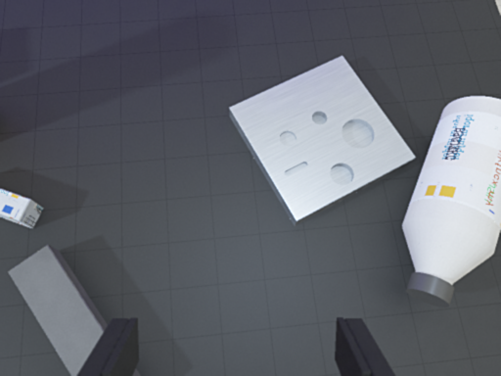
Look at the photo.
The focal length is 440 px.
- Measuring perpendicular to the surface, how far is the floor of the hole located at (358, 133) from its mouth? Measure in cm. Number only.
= 0.7
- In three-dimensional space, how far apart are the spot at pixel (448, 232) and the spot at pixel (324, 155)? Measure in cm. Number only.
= 11.6
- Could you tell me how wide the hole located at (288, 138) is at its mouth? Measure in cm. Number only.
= 1.4
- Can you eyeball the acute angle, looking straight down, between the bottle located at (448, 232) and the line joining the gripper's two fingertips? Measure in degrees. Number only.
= 65
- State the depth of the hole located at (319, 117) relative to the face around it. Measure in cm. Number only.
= 0.7
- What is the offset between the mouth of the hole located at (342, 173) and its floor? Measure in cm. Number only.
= 0.7
